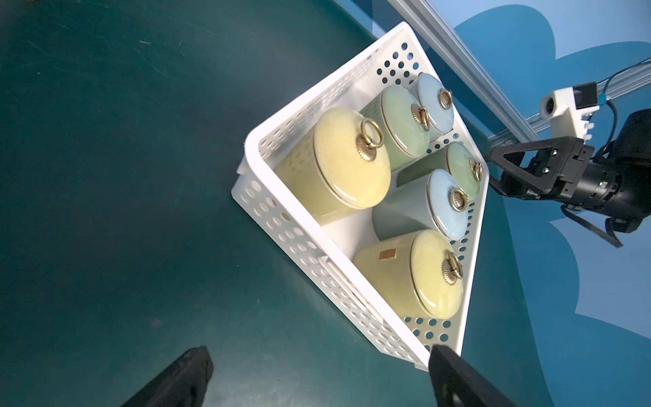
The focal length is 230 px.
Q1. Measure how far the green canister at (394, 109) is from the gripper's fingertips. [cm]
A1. 22.2 centimeters

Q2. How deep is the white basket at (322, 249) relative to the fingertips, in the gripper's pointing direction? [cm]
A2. 7.1 centimeters

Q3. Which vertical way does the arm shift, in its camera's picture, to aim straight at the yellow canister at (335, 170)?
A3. Up

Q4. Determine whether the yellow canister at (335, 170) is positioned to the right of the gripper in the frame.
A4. Yes

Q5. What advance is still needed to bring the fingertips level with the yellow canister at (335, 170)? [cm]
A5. 10.2 centimeters

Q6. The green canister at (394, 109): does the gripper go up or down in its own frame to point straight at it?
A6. Up

